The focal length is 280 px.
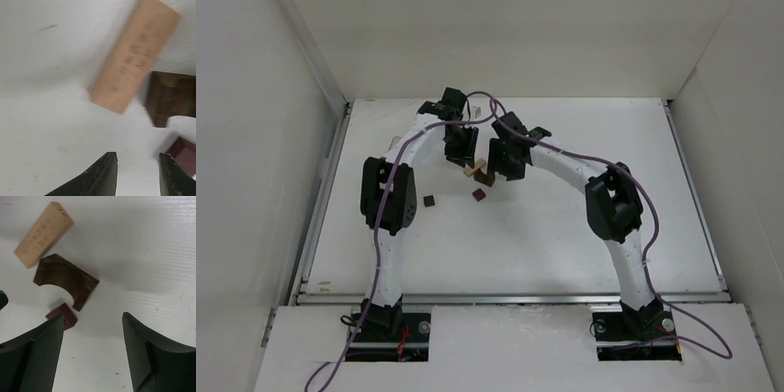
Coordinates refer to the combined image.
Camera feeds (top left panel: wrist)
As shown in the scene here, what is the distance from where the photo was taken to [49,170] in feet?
0.719

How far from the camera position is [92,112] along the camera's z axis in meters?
0.201

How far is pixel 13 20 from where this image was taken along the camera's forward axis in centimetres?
17.2

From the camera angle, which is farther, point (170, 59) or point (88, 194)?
point (170, 59)

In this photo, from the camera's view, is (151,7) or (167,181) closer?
(167,181)

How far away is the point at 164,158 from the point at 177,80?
2.72 inches

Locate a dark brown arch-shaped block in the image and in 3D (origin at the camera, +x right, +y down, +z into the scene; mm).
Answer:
(194, 100), at (67, 1, 185)

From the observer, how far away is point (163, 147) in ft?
0.720

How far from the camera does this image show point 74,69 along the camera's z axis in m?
0.187

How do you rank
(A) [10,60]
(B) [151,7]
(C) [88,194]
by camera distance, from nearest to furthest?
(C) [88,194] < (B) [151,7] < (A) [10,60]

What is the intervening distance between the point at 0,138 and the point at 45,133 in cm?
3.0

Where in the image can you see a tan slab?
(134, 52)

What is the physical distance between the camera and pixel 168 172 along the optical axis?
0.340 feet

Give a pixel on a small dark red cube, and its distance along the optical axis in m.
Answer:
(187, 155), 0.207 m

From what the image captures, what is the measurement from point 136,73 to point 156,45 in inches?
0.85

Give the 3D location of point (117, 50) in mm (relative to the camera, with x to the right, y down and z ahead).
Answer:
(12, -29, 170)

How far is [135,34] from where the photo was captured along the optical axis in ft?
0.546

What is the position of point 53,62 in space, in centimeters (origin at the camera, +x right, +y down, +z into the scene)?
(-2.7, -2.2, 18.4)

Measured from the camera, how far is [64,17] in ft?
0.569

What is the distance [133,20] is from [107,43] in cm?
2.4
